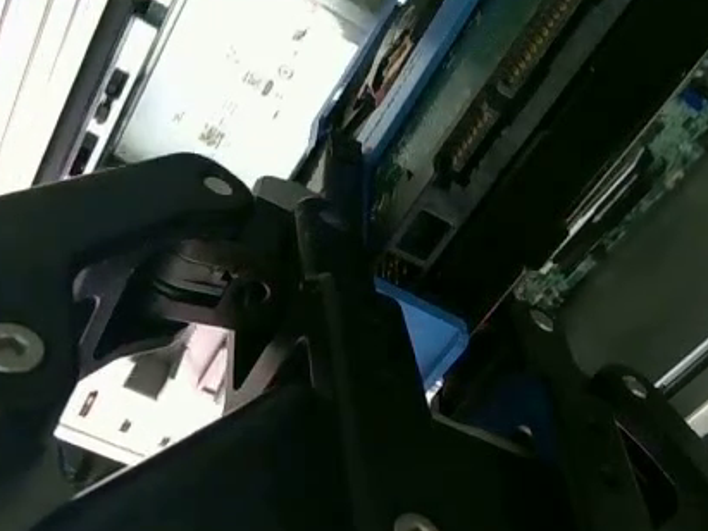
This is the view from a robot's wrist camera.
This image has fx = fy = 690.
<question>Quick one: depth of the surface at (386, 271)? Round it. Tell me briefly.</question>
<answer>Looks like 0.12 m.</answer>
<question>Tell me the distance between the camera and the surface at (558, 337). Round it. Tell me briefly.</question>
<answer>0.12 m from the camera.</answer>
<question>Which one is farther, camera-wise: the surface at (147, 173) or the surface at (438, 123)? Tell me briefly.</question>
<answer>Farther: the surface at (438, 123)</answer>
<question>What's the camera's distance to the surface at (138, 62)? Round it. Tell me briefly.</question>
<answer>0.29 m, roughly.</answer>
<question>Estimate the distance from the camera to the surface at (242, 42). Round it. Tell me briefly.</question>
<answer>It's roughly 0.29 m from the lens.</answer>
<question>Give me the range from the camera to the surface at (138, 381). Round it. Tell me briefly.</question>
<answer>Close to 0.56 m.</answer>
